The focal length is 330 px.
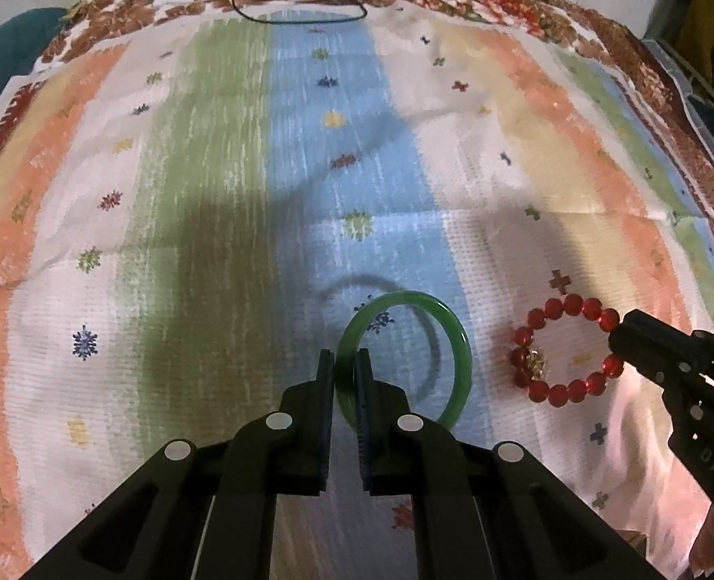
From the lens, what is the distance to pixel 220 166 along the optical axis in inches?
8.45

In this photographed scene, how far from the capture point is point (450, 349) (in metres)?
0.184

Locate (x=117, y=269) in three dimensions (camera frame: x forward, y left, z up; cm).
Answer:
(17.3, 15.8, 1.2)

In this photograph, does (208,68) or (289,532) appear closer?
(289,532)

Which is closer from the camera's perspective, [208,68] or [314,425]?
[314,425]

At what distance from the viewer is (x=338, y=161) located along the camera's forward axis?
22.6 cm

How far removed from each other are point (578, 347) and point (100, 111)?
0.494 metres

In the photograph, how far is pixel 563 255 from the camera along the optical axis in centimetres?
21.7

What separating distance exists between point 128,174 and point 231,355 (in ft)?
0.581

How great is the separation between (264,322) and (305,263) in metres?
0.043

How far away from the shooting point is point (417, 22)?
0.347 m

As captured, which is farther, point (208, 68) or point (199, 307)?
point (208, 68)

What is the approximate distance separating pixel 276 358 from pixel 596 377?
17.4cm

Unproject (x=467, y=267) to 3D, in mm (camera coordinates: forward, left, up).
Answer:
(203, -72, 14)

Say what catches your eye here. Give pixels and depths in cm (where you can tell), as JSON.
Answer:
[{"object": "woven cloth", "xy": [179, 171], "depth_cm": 20.9}, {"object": "glossy green ring bangle", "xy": [462, 350]}]

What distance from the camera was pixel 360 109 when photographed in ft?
0.833

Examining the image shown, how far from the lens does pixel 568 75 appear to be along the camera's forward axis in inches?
15.00

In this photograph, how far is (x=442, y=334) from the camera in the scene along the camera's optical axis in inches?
7.34
